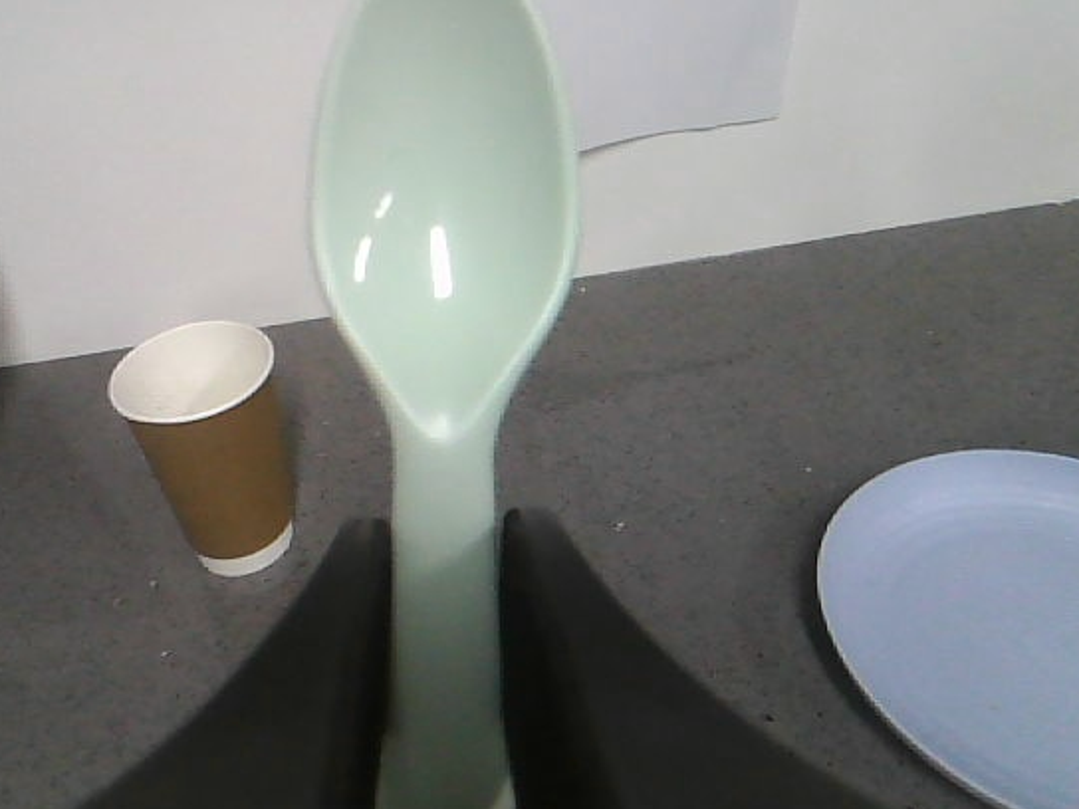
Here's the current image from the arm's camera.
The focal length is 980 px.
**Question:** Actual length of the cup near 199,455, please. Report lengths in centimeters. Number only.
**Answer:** 14.4

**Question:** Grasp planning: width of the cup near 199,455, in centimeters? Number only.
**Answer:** 7.2

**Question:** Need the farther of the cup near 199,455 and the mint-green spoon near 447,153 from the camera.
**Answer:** cup

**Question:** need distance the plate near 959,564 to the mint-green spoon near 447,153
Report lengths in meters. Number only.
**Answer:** 0.480

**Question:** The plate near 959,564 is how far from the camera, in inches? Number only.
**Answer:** 20.0

